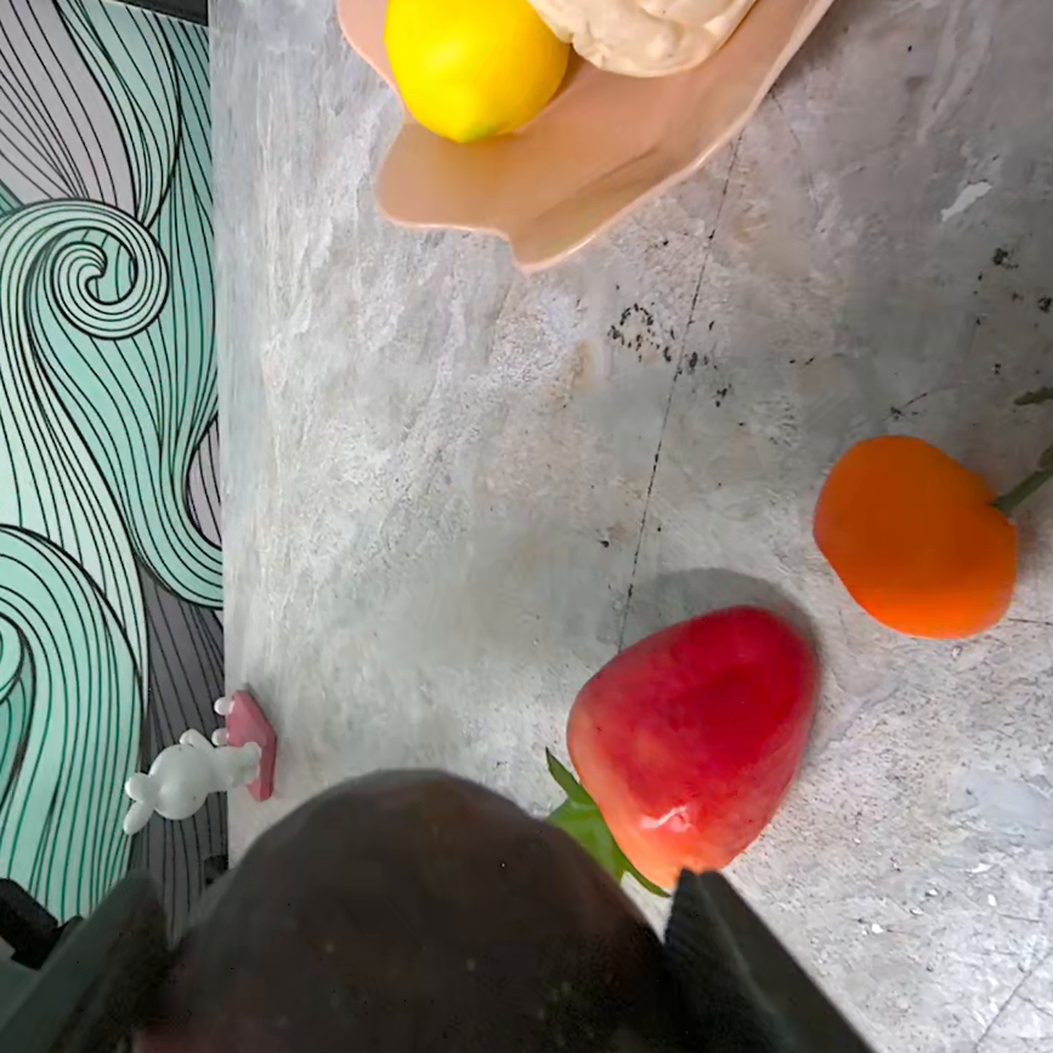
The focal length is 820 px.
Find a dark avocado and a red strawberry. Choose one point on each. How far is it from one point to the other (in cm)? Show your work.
Dark avocado: at (418, 1014), depth ≈ 7.4 cm
Red strawberry: at (692, 715), depth ≈ 21.7 cm
Difference in the image plane ≈ 7.5 cm
Depth difference = 21.7 - 7.4 = 14.3 cm
Distance = sqrt(difference in the image plane^2 + depth difference^2) = sqrt(7.5^2 + 14.3^2) = 16.1 cm
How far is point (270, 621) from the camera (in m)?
0.582
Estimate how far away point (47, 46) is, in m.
0.715
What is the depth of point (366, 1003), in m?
0.074
